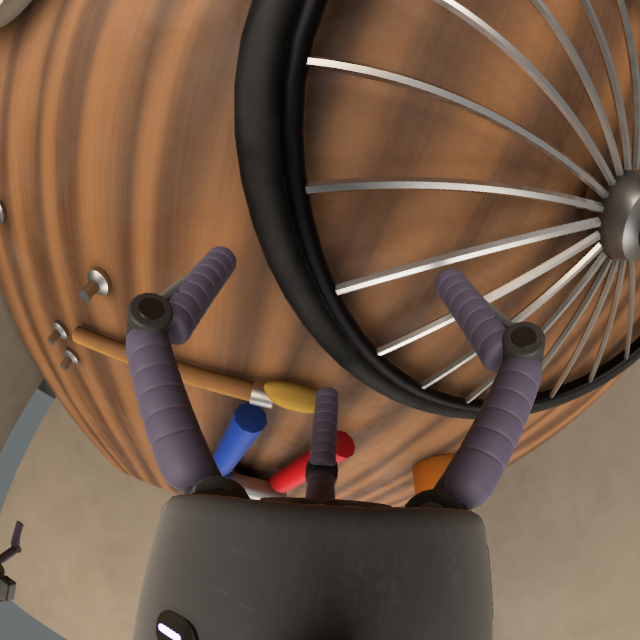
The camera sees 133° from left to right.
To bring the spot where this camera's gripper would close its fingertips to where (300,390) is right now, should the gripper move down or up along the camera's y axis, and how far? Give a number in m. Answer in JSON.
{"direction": "down", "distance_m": 0.052}

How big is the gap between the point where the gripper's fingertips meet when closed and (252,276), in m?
0.055

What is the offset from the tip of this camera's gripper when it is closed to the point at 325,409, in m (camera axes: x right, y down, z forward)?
(-0.004, 0.051, 0.019)

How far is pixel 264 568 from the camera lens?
25 millimetres

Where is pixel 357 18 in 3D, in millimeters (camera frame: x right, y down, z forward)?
(16, -127, 65)

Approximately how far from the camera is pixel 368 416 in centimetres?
23.5

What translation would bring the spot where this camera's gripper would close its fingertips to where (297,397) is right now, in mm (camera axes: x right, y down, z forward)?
(-23, 57, 64)

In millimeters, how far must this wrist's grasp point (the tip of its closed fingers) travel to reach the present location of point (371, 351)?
40

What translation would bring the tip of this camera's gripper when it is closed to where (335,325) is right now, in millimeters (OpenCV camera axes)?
(1, 4, 19)

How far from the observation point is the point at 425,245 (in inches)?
5.23

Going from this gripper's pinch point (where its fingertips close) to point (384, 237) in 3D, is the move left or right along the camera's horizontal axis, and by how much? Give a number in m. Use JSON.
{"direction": "right", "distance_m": 0.026}

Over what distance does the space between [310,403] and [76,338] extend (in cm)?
21.3

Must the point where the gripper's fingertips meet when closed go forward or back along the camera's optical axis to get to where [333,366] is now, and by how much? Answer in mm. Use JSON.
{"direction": "forward", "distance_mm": 64}

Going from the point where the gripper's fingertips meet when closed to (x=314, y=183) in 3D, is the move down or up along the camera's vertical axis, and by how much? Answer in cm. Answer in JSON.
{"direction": "up", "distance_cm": 5.3}

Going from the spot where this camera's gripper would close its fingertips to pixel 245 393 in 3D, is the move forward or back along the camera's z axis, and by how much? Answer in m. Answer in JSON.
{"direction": "forward", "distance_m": 0.066}

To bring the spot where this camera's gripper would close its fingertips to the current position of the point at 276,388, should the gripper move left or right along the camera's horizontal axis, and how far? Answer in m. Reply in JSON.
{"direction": "left", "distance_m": 0.039}

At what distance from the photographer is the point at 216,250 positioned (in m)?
0.104

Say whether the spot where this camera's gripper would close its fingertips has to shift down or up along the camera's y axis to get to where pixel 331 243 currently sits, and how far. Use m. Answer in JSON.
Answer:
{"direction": "up", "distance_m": 0.038}
